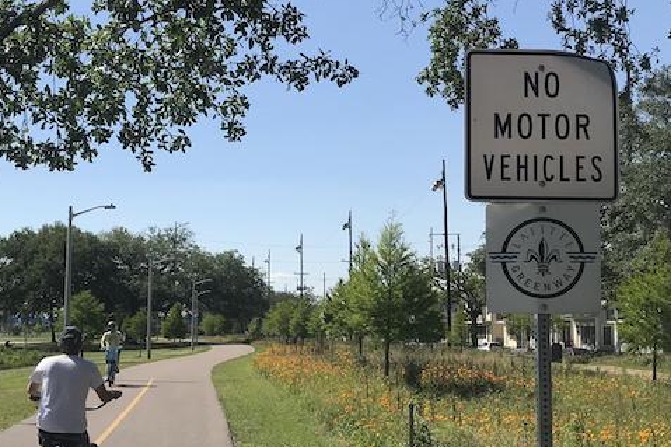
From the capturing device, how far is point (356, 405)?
15945 mm

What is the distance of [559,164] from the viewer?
3675 millimetres

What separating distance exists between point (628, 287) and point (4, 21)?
3007 centimetres

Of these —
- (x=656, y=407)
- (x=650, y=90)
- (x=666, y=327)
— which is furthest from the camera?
(x=666, y=327)

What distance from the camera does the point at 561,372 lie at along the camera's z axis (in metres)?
28.4

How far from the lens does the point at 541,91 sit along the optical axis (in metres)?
3.70

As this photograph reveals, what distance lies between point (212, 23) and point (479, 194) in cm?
545

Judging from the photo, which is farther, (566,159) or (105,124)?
(105,124)

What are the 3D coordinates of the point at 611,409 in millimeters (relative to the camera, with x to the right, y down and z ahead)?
(5157, 3497, 16427)

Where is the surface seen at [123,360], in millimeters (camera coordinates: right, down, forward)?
(-12278, 7968, 49707)

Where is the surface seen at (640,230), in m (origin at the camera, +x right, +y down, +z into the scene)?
(16.78, 0.42, 48.79)

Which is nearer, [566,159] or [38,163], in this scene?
[566,159]

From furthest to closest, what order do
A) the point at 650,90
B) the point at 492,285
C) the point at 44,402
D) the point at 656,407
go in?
the point at 656,407 → the point at 650,90 → the point at 44,402 → the point at 492,285

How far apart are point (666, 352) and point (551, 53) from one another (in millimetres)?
37030

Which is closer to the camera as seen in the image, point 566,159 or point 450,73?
point 566,159

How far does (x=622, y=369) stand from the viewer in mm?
35618

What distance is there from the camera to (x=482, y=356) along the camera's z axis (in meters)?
35.8

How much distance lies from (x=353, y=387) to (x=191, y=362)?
2771cm

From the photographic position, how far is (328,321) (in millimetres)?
52341

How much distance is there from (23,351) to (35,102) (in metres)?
58.2

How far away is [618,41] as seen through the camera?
7901mm

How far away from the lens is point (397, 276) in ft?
93.8

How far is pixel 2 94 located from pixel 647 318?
90.7 ft
